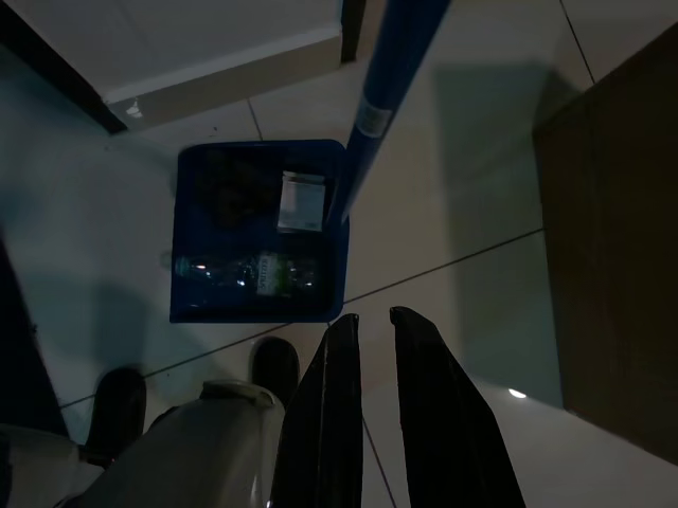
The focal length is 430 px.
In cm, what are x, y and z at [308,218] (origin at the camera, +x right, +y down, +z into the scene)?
(-4.7, -5.1, 65.0)

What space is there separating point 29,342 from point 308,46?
59.7cm

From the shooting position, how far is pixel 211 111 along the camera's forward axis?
67.4 cm

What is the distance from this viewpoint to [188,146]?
0.666 meters

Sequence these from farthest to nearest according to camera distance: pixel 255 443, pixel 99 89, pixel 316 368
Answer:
pixel 99 89 → pixel 255 443 → pixel 316 368

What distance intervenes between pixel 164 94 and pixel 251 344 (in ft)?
1.258

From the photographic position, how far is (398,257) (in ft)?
2.248

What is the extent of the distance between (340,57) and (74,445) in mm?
622

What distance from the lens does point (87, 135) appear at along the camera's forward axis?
65.6 centimetres

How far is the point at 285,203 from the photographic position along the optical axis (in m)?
0.649

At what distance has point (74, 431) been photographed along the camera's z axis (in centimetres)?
63.7

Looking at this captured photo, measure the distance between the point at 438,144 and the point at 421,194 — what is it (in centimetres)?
9.0

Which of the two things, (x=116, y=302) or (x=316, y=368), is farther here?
(x=116, y=302)

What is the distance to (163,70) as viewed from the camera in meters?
0.556

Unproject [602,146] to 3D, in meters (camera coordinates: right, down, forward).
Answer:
(0.336, -0.136, 0.544)

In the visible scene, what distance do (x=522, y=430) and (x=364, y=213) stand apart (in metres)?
0.430

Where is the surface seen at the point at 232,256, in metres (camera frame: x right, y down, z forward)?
(-0.159, 0.006, 0.633)

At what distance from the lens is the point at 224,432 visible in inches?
10.33

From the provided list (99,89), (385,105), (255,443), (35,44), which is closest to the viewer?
(385,105)

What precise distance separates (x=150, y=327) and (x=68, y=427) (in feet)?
0.622

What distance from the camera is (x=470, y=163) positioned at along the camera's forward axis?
70.9 centimetres

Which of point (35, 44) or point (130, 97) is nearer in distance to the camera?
point (35, 44)
